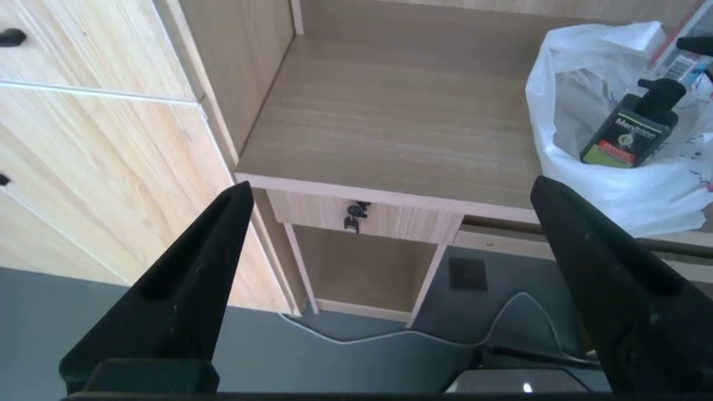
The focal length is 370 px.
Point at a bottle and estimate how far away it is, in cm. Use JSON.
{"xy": [637, 127], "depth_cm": 43.0}
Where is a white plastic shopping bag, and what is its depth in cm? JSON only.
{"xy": [652, 196], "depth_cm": 39.4}
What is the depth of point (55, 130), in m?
0.477
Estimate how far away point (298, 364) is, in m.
1.039
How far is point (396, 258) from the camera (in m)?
1.070
